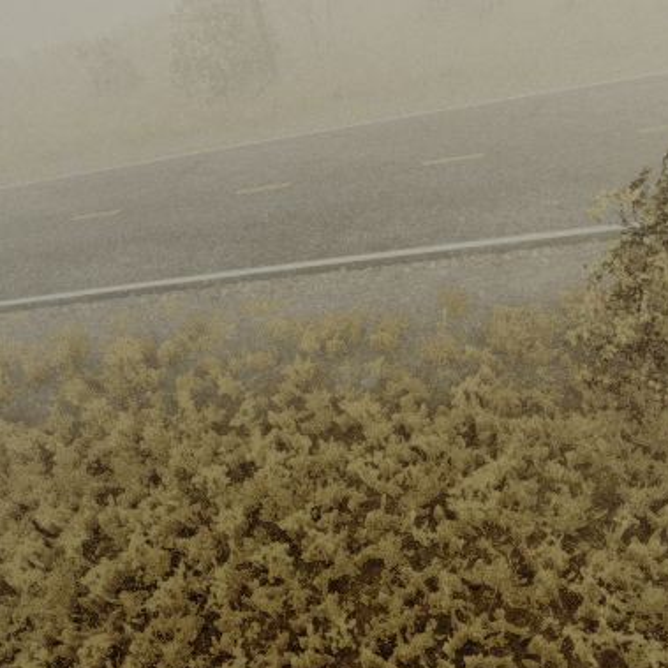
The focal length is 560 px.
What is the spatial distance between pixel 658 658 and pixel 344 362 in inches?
238

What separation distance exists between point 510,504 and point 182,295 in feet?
27.7

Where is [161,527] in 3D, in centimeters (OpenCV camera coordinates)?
(-243, 274, 797)

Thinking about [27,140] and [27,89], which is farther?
[27,89]

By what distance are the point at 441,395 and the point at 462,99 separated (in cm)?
1203

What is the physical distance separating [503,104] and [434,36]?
8.15 meters

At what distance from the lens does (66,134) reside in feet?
75.5

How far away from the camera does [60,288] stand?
1378cm

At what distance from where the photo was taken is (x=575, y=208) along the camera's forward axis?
11.4 m

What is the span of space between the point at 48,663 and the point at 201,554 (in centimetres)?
212

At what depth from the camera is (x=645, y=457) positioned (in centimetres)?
721

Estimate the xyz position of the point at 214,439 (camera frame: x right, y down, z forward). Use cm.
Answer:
(-195, 174, 927)

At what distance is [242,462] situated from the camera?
891cm

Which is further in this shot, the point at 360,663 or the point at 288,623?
the point at 288,623

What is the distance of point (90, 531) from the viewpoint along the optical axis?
850 centimetres

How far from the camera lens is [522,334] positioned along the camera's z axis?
8953 mm

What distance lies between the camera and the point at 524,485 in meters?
7.28

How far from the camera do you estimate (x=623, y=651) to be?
5.58 meters

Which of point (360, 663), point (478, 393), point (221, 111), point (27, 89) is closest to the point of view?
point (360, 663)

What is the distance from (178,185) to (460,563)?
13.4 meters

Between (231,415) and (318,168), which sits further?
(318,168)

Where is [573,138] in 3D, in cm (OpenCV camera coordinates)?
(573, -465, 1341)

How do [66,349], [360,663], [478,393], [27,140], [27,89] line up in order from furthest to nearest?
[27,89] > [27,140] > [66,349] > [478,393] > [360,663]
